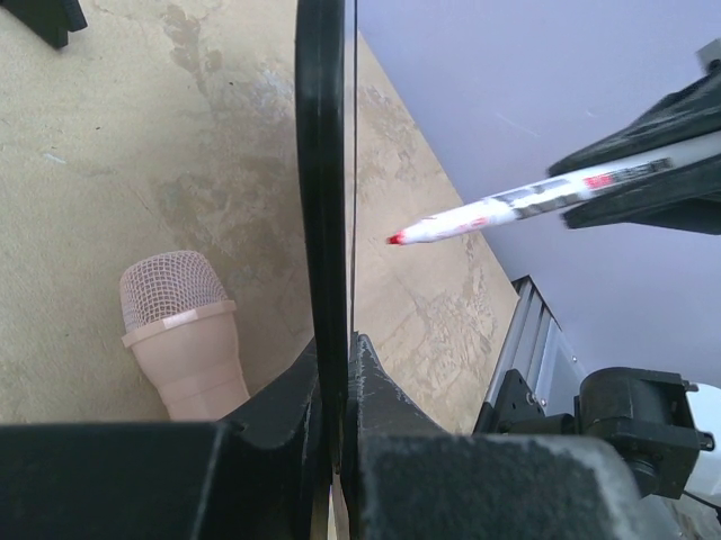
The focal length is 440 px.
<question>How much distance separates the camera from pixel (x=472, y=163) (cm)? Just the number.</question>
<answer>58.9</answer>
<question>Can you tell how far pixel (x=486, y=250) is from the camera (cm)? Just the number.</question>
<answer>57.1</answer>
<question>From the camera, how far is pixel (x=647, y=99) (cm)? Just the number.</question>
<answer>48.0</answer>
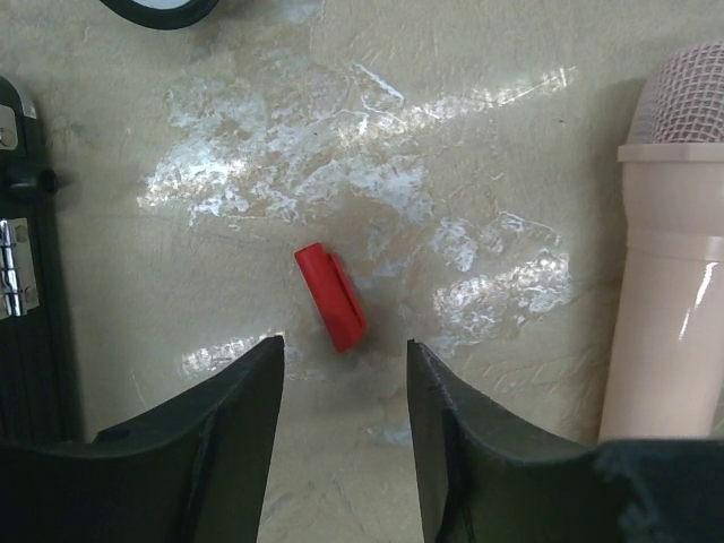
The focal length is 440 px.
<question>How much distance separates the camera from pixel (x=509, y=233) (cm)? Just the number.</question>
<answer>16.9</answer>
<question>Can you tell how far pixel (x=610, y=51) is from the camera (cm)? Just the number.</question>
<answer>15.6</answer>
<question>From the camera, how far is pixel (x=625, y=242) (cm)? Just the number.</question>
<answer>16.9</answer>
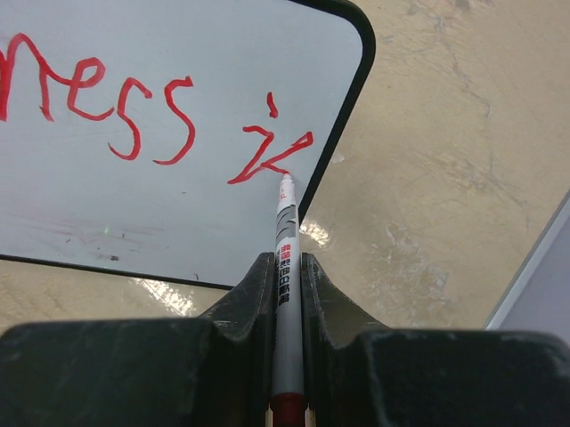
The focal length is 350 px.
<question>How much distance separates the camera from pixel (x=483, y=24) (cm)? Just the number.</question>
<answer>31.6</answer>
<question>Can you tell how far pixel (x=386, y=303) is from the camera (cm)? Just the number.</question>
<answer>29.5</answer>
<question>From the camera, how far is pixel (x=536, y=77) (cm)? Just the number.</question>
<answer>32.1</answer>
